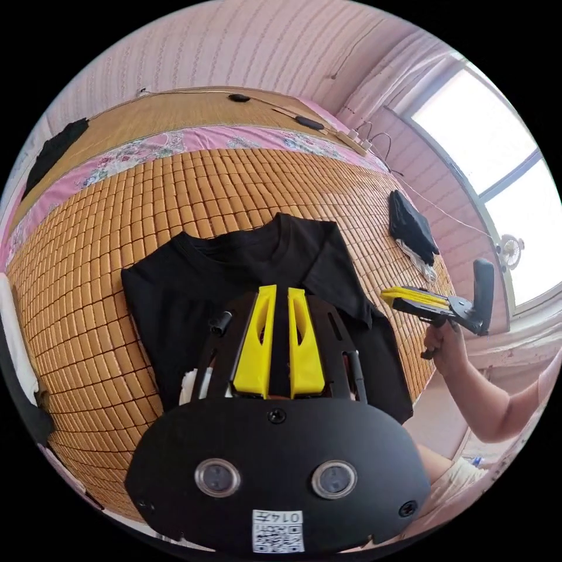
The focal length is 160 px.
How far from the camera would you say the spot at (x=191, y=157) is in centimetres?
=> ~35.3 cm
The spot at (x=165, y=402) — depth in centimetres?
=> ~18.7 cm
How far away from the viewer does the spot at (x=314, y=249) sit in centimetres?
=> ~39.0 cm
The spot at (x=329, y=208) or the spot at (x=340, y=163), farther from camera?
=> the spot at (x=340, y=163)
Please estimate how far the spot at (x=165, y=402) lies from the spot at (x=314, y=249). (in centimetres)
=> ~43.7 cm
How far do you reckon the spot at (x=278, y=279) is from the spot at (x=340, y=163) in centimetres?
=> ~72.8 cm
Is the spot at (x=376, y=273) more distant from the camera than 69 cm? Return a boolean.
=> false
